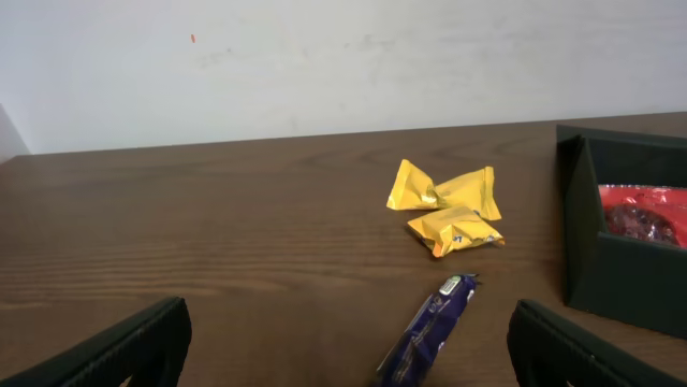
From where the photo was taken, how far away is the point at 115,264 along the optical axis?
350 mm

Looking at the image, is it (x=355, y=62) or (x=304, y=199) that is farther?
(x=355, y=62)

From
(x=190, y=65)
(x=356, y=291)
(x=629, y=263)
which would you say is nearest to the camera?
(x=629, y=263)

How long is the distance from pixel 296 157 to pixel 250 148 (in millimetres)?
89

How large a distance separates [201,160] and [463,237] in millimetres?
409

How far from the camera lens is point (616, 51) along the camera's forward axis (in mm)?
555

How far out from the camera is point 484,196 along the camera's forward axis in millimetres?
379

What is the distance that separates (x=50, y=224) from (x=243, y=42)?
35.3 centimetres

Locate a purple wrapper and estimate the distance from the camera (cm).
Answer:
[430,329], 23.3 cm

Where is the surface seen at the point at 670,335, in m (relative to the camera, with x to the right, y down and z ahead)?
(0.239, 0.104, 0.254)

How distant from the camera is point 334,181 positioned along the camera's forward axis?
47.0cm

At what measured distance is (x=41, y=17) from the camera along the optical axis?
0.50m

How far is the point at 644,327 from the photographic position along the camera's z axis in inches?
10.18

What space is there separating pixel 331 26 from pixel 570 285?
1.493 feet

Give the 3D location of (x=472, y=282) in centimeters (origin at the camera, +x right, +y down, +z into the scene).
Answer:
(9.9, 6.8, 27.0)

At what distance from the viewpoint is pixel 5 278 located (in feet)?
1.12

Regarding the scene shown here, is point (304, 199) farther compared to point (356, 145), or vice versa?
point (356, 145)

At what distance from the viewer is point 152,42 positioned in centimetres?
52.5
